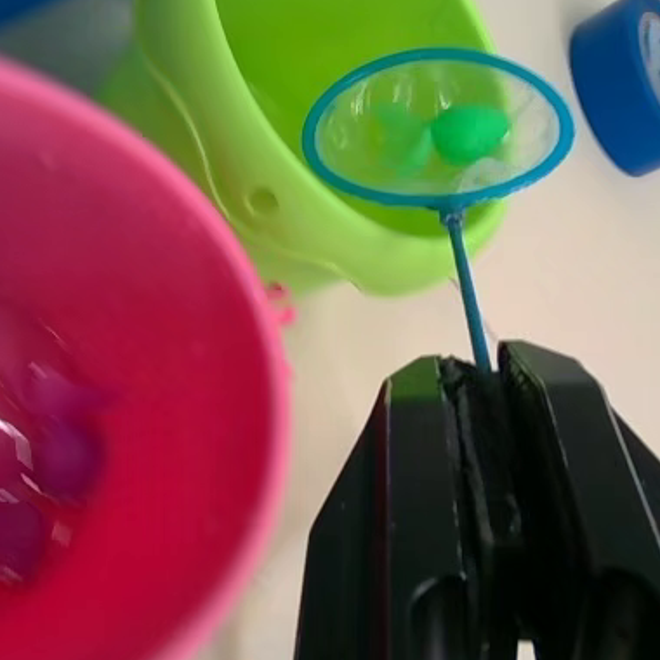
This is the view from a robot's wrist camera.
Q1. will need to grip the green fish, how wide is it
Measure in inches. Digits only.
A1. 0.8

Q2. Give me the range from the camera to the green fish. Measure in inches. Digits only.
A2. 7.2

